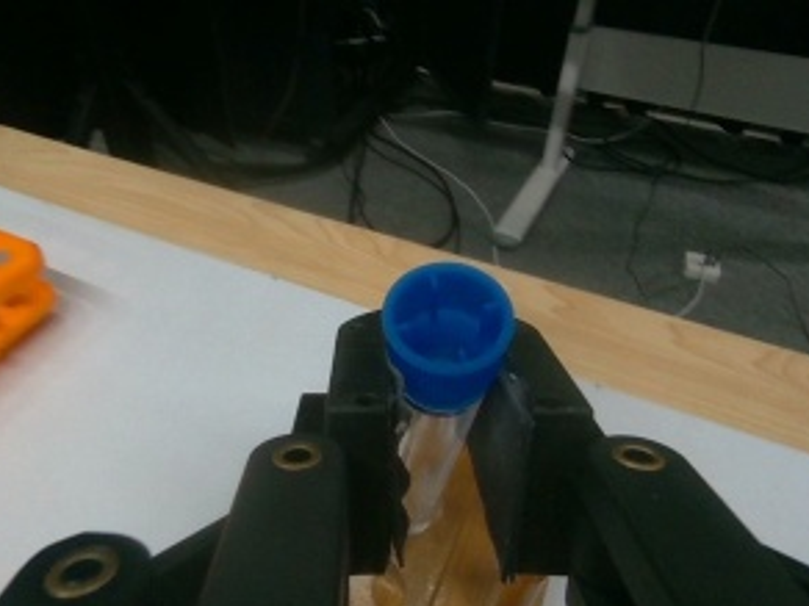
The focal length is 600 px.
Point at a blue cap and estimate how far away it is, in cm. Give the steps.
Pixel: (450, 325)
Edge pixels: (448, 264), (448, 410)
Size in the image = 410 − 264 = 146 px
True size ≈ 2.1 cm
Distance from the camera = focal length × true size / size in the image = 600 × 2.1 / 146 = 8.6 cm
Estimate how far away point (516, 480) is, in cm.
7.8
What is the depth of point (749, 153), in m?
1.766
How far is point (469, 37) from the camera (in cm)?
154.2
